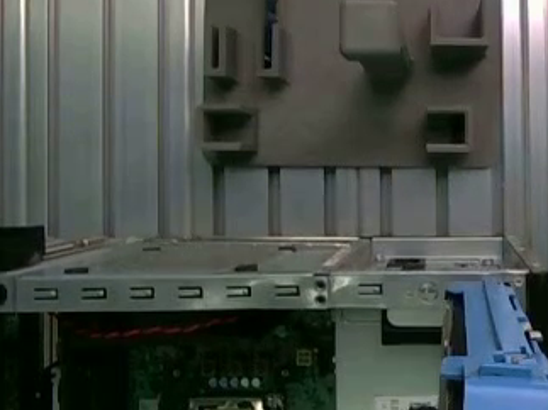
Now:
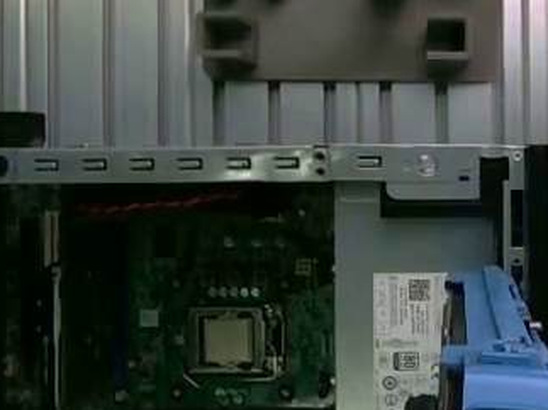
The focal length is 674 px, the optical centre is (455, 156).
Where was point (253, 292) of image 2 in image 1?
[254, 382]
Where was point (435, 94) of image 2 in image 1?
[435, 178]
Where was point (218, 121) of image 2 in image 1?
[218, 205]
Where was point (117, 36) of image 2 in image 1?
[117, 121]
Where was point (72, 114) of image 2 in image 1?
[71, 199]
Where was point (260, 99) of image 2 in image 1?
[260, 184]
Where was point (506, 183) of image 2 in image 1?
hidden
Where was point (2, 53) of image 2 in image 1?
[1, 138]
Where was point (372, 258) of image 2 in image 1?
[373, 381]
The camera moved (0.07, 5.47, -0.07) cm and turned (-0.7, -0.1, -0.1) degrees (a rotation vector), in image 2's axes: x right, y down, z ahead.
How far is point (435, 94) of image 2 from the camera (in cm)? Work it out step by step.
In image 1: (435, 178)
Lens distortion: small
With the camera's turn undone = (435, 178) rotated by (0.7, 0.1, 0.1) degrees = (436, 170)
Disparity in y = 170 - 94 = 76 px
Pixels from centre = 170 - 156 = 14 px
Depth = (focal length * move down - pixels from centre * move ahead) / disparity = (674 * 5.47 - 14 * (-0.07)) / 76 = (3686.78 - (-0.98)) / 76 = 3687.76 / 76 = 48.5 cm
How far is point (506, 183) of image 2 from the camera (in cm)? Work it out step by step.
In image 1: hidden, so can't triangulate
Depth by eye: about 31.1 cm
